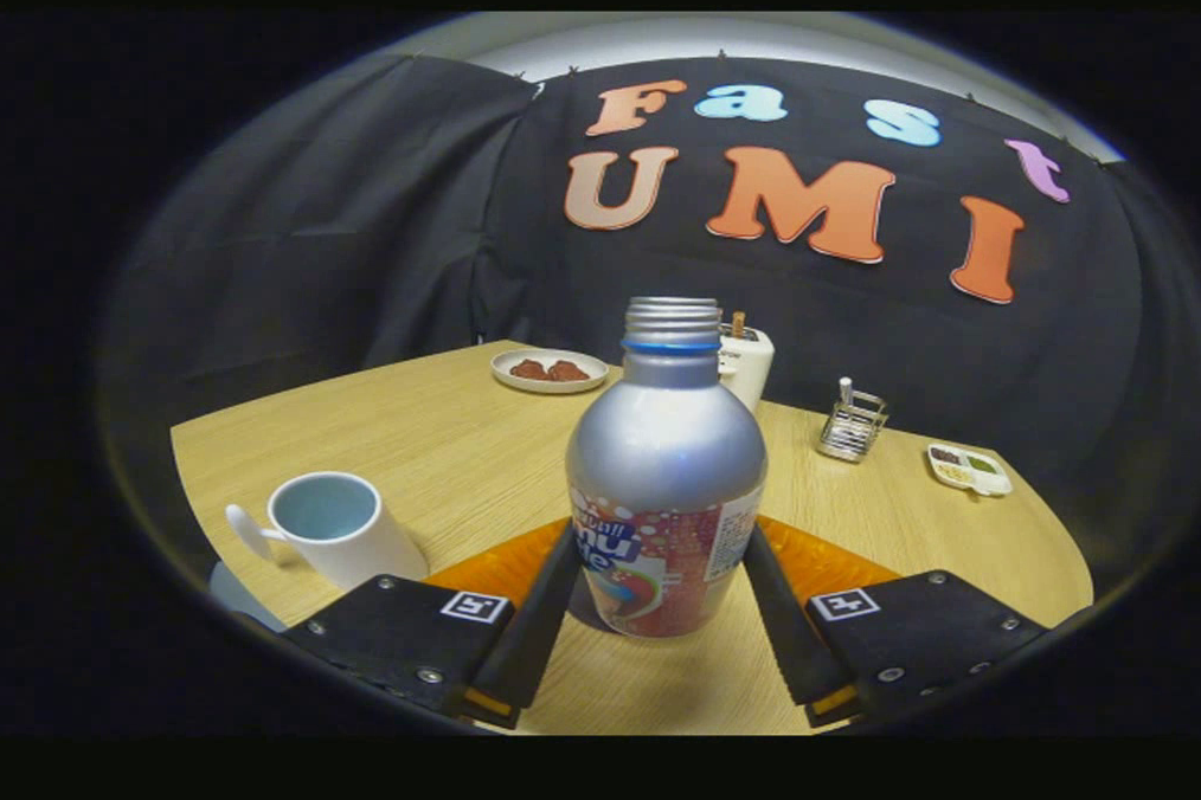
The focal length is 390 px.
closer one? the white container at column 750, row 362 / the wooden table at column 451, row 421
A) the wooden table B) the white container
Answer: A
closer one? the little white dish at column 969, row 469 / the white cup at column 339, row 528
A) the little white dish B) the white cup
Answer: B
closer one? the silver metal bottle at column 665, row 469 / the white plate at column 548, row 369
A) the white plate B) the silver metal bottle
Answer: B
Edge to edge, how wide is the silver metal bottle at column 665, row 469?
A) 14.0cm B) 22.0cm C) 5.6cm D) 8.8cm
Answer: C
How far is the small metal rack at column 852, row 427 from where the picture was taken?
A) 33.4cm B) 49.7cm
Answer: B
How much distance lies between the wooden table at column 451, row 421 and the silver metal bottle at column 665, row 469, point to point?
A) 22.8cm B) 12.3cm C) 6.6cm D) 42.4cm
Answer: D
